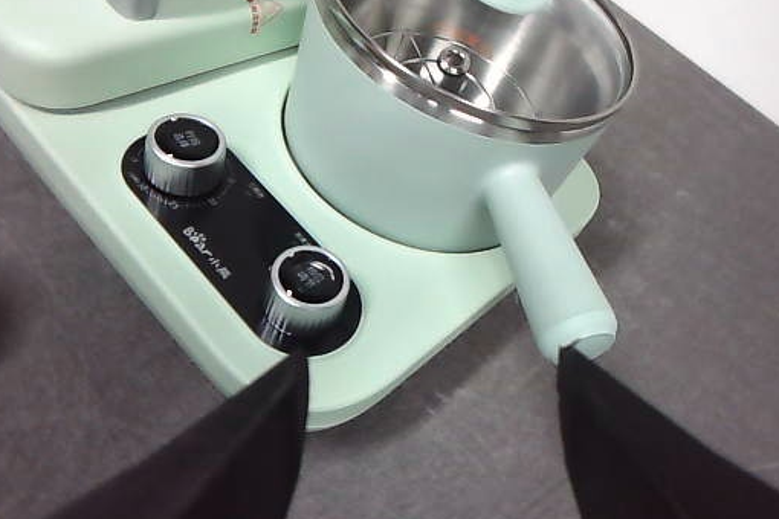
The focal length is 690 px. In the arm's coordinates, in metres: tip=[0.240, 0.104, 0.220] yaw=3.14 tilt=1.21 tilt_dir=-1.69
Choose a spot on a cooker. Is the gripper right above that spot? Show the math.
Cooker: at (436, 299)
Spot straight below the gripper: below the picture
Gap right in the picture ≈ 0.046 m
Gap up in the picture ≈ 0.135 m
Picture right, in the arm's axes = (cos(yaw), sin(yaw)) = (cos(3.14), sin(3.14)) = (-1.000, 0.002)
Picture up, in the arm's axes = (-sin(yaw), cos(yaw)) = (-0.002, -1.000)
Move = gap right · picture right + gap up · picture up = 0.046 · (-1.000, 0.002) + 0.135 · (-0.002, -1.000) = (-0.046, -0.135) m
New position = tip + move = (0.240, 0.104) + (-0.046, -0.135) = (0.194, -0.031) m
Distance to move = √((-0.046)² + (-0.135)²) = 0.143 m
Lined up (within 0.02 m)? 0.143 ≥ 0.02, so no
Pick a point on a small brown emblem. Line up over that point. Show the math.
Small brown emblem: at (258, 9)
Spot straight below the gripper: below the picture
Gap right in the picture ≈ -0.067 m
Gap up in the picture ≈ 0.265 m
Picture right, in the arm's axes = (cos(yaw), sin(yaw)) = (cos(3.14), sin(3.14)) = (-1.000, 0.002)
Picture up, in the arm's axes = (-sin(yaw), cos(yaw)) = (-0.002, -1.000)
Move = gap right · picture right + gap up · picture up = -0.067 · (-1.000, 0.002) + 0.265 · (-0.002, -1.000) = (0.066, -0.265) m
New position = tip + move = (0.240, 0.104) + (0.066, -0.265) = (0.306, -0.161) m
Distance to move = √(0.066² + (-0.265)²) = 0.273 m
Lined up before moving (within 0.02 m)? 0.273 ≥ 0.02, so no
